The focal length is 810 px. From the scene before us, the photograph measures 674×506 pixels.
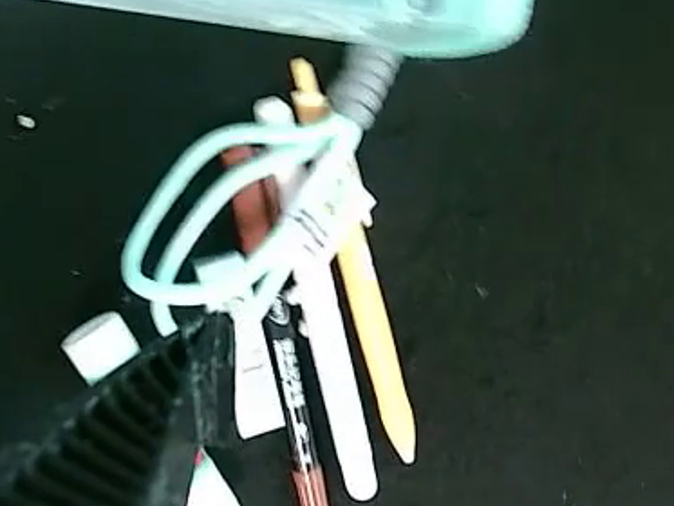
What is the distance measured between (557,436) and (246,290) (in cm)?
13.9

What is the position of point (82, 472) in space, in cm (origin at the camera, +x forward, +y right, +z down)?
(9.9, -3.1, 2.7)

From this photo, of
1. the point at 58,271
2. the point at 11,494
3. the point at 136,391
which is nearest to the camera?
the point at 11,494

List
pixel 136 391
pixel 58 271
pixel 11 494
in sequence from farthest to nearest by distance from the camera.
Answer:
pixel 58 271 → pixel 136 391 → pixel 11 494

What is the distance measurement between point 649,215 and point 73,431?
0.888 ft

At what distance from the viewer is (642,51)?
1.033ft

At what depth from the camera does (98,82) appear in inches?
10.17

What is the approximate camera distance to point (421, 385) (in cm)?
30.4

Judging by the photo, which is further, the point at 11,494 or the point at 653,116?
the point at 653,116

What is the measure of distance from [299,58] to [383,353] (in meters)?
0.106

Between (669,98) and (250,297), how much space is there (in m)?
0.181

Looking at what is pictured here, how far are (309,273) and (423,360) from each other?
5.9 cm

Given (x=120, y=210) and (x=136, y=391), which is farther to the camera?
(x=120, y=210)

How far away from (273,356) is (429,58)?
0.388ft

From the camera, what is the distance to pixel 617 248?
0.321 m

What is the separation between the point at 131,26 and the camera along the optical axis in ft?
0.850

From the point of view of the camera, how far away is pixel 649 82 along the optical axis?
317 mm

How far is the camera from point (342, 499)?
30.1 cm

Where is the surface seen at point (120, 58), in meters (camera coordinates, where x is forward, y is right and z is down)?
(0.259, -0.070, -0.063)

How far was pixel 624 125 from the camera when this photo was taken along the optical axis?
0.316 m

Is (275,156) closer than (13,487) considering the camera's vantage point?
No

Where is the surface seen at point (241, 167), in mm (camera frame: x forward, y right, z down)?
(264, -31, -28)

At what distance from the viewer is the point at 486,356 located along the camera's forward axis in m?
0.310
